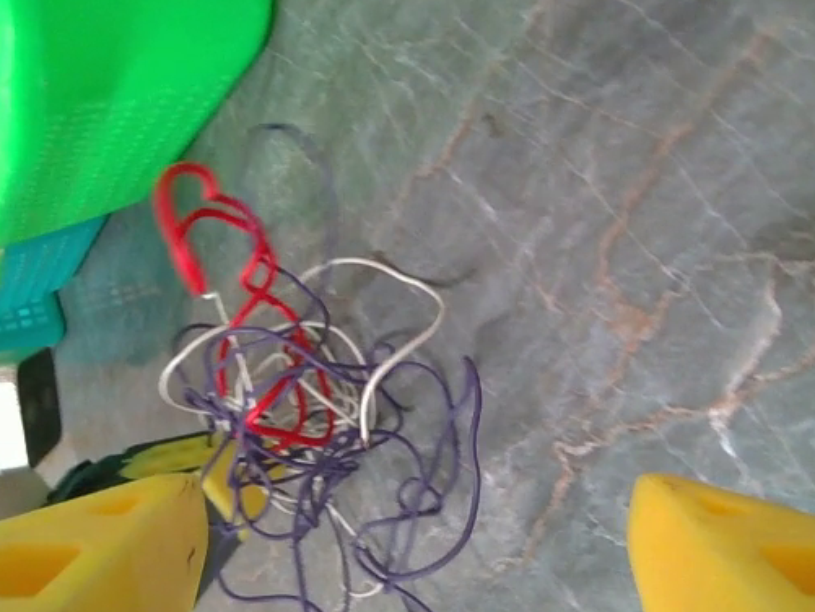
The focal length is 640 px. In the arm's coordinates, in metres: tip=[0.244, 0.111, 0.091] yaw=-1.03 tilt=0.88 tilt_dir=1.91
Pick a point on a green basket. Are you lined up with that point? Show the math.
Green basket: at (124, 15)
Going straight down, the gripper lands at: (686, 354)
Error right in the image ≈ -0.144 m
Error up in the image ≈ 0.076 m
Image right, in the arm's axes = (cos(yaw), sin(yaw)) = (cos(-1.03), sin(-1.03)) = (0.515, -0.857)
Image up, in the arm's axes = (-sin(yaw), cos(yaw)) = (0.857, 0.515)
Move = error right × image right + error up × image up = -0.144 × (0.515, -0.857) + 0.076 × (0.857, 0.515) = (-0.009, 0.163) m
New position = tip + move = (0.244, 0.111) + (-0.009, 0.163) = (0.235, 0.274) m
Length of the move = √((-0.009)² + 0.163²) = 0.163 m
Lined up (within 0.02 m)? 0.163 ≥ 0.02, so no
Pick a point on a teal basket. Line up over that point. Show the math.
Teal basket: at (56, 256)
Going straight down, the gripper lands at: (686, 354)
Error right in the image ≈ -0.424 m
Error up in the image ≈ -0.063 m (measured in the arm's xy plane; from this camera angle, the point appears above the landing spot)
Image right, in the arm's axes = (cos(yaw), sin(yaw)) = (cos(-1.03), sin(-1.03)) = (0.515, -0.857)
Image up, in the arm's axes = (-sin(yaw), cos(yaw)) = (0.857, 0.515)
Move = error right × image right + error up × image up = -0.424 × (0.515, -0.857) + (-0.063) × (0.857, 0.515) = (-0.272, 0.331) m
New position = tip + move = (0.244, 0.111) + (-0.272, 0.331) = (-0.028, 0.442) m
Length of the move = √((-0.272)² + 0.331²) = 0.428 m
Lined up to begin with (within 0.02 m)? 0.428 ≥ 0.02, so no
